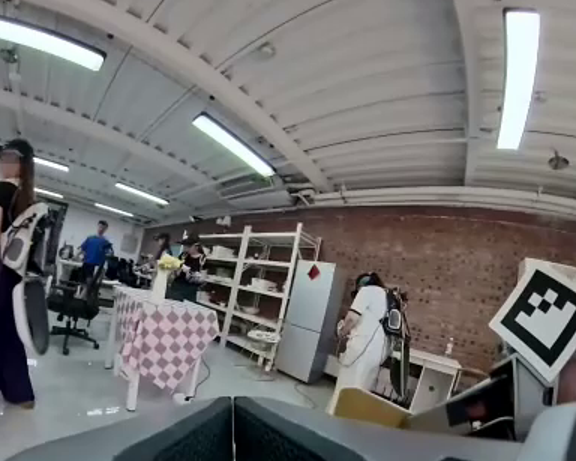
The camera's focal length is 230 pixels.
Q1. Distance of the spot at pixel (152, 218) from the lens?
a. 1.2 m
b. 5.0 m
c. 2.5 m
A1. b

Q2. Which of these is closer to the viewer: the spot at pixel (137, 299) or the spot at pixel (269, 304)?
a. the spot at pixel (269, 304)
b. the spot at pixel (137, 299)
A2. b

Q3. i need the depth for the spot at pixel (168, 140)
a. 6.8 m
b. 3.1 m
A3. b

Q4. Compare the depth of the spot at pixel (230, 201) and the spot at pixel (224, 152); which is closer to the camera?
a. the spot at pixel (230, 201)
b. the spot at pixel (224, 152)
A4. b

Q5. Kindly provide the distance between the spot at pixel (230, 201) and the spot at pixel (269, 304).
a. 2.1 m
b. 1.2 m
A5. a

Q6. Can you measure the spot at pixel (224, 152) to the spot at pixel (137, 299)?
a. 2.7 m
b. 1.4 m
c. 0.7 m
A6. a

Q7. Could you estimate how far the spot at pixel (279, 126) is from the camera?
a. 9.5 m
b. 2.7 m
c. 5.0 m
A7. b

